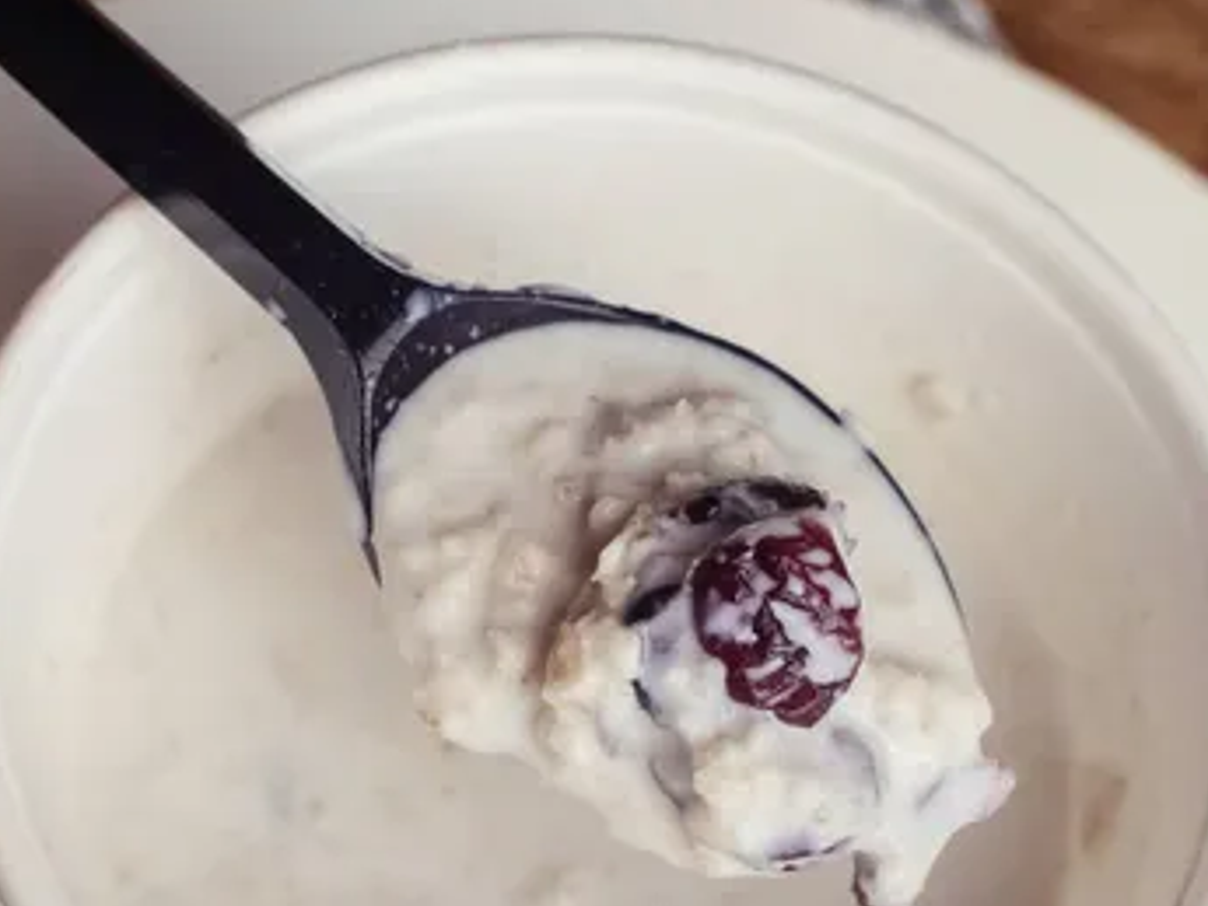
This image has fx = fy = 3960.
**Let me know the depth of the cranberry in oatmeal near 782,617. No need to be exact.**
about 30 cm

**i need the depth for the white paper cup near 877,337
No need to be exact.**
about 37 cm

